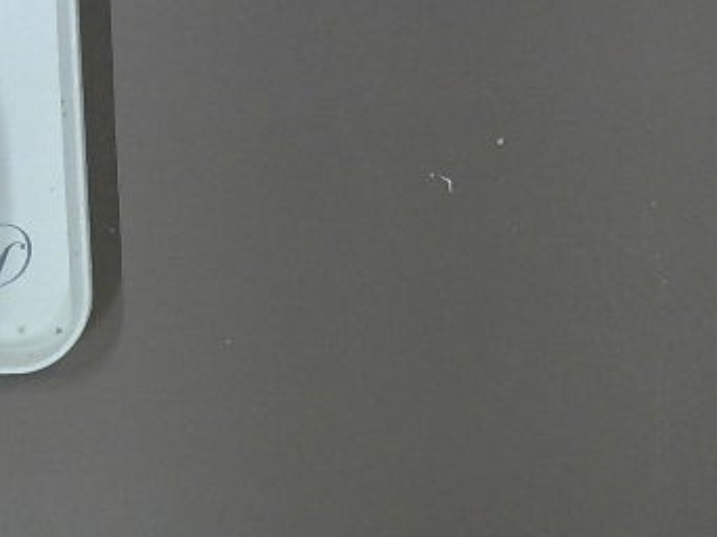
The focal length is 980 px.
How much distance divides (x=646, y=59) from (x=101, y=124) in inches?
8.75

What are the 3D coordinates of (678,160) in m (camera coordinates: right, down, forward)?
(0.125, -0.042, 0.398)

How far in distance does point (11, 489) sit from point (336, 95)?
0.22 m

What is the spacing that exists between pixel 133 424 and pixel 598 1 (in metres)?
0.26

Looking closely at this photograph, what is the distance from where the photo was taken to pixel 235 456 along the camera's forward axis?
0.41m

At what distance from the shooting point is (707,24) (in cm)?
39.4

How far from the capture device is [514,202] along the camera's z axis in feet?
1.32

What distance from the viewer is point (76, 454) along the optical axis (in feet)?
1.37

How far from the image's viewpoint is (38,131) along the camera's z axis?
15.88 inches

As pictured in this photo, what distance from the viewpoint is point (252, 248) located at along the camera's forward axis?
40.8cm

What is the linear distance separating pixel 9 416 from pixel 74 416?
0.03 m

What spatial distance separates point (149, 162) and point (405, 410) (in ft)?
0.49

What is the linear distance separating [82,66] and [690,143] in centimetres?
24.8

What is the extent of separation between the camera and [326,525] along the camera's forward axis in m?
0.41

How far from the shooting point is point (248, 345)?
1.347 feet

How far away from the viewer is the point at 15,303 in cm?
40.7

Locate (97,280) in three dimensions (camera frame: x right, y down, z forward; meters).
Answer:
(-0.112, 0.005, 0.412)

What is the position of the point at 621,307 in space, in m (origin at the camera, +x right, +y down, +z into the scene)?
(0.105, 0.016, 0.402)
